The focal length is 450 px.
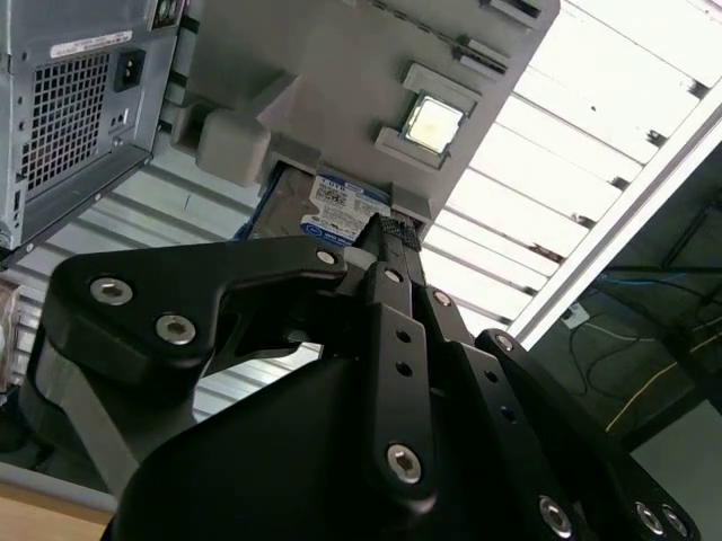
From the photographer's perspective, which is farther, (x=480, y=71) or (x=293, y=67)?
(x=293, y=67)

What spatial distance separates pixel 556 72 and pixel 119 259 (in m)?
0.33

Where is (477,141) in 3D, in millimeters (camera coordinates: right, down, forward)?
(90, -96, 338)

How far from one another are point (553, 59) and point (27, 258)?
48.8 cm

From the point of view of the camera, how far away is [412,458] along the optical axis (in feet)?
0.21

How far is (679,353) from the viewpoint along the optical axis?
136.6cm

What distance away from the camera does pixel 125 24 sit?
234 mm

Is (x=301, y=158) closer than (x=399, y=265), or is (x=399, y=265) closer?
(x=399, y=265)

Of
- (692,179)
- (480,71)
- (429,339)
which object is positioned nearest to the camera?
(429,339)

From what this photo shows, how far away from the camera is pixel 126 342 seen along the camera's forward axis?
0.07 meters

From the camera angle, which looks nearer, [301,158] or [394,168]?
[301,158]

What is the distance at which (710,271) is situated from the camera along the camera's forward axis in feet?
3.66

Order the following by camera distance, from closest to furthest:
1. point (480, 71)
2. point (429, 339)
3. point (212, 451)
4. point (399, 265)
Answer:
point (212, 451)
point (429, 339)
point (399, 265)
point (480, 71)

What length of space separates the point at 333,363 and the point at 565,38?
0.32 meters

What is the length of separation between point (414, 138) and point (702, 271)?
1165mm

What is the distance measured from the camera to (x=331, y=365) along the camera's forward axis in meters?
0.09

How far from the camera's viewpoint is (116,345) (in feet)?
0.22

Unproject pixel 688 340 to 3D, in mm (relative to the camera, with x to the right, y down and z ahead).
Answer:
(1043, 230, 1399)

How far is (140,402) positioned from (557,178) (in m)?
0.36

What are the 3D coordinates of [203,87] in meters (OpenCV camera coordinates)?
(-0.114, -0.134, 0.328)

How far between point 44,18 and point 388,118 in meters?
0.21

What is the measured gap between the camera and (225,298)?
87 millimetres

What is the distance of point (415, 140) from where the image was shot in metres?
0.33
